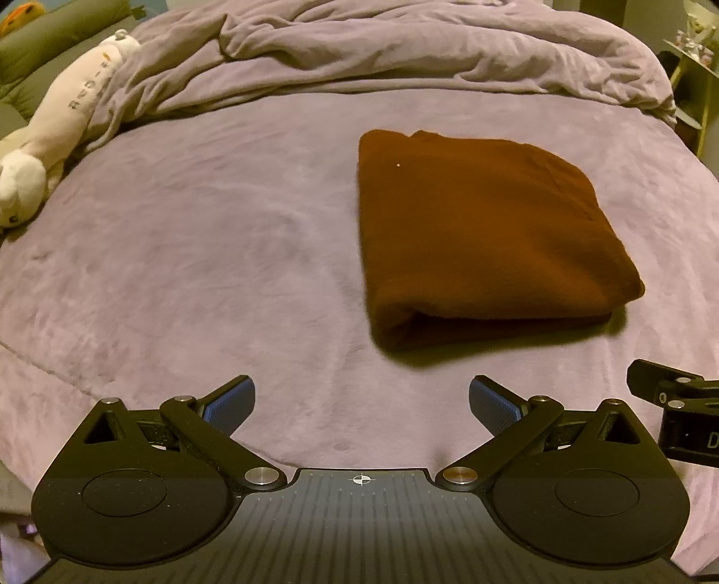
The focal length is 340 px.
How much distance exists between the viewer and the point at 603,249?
8.21 inches

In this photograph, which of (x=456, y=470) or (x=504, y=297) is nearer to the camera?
(x=456, y=470)

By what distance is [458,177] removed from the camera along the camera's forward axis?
0.265 m

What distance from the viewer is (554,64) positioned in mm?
465

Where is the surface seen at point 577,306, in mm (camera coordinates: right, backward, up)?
(155, -205, -7)

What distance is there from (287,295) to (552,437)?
0.234m

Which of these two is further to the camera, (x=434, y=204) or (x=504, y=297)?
(x=434, y=204)

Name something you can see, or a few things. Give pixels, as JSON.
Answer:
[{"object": "lettered plush toy", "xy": [68, 121]}]

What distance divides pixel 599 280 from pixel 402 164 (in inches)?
7.52

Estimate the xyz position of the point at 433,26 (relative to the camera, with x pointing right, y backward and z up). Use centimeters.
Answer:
(13.5, -46.5, 50.2)

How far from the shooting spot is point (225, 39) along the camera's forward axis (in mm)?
521

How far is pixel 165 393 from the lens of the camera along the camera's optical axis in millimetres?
229

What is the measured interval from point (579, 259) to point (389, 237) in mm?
147

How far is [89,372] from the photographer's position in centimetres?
23.5

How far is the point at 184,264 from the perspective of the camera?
30.9cm

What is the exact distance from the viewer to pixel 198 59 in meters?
0.520

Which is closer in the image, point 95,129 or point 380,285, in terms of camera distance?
point 380,285

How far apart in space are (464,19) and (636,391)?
0.777m
